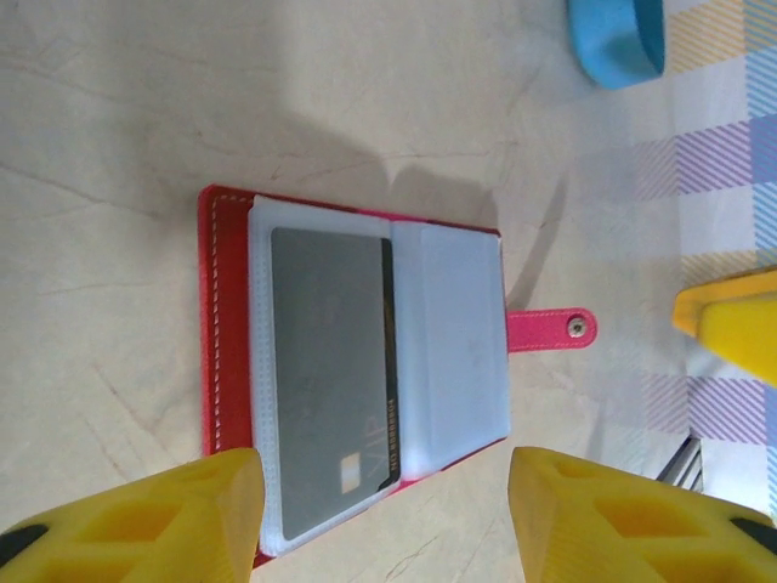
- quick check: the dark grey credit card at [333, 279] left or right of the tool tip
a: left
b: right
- a: left
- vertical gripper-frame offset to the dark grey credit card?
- Up 0.5 inches.
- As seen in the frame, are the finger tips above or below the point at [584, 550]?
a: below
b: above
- b: above
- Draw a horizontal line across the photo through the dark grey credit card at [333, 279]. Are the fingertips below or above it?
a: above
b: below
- b: below
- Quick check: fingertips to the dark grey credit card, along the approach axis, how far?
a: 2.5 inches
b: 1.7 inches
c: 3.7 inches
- a: 2.5 inches
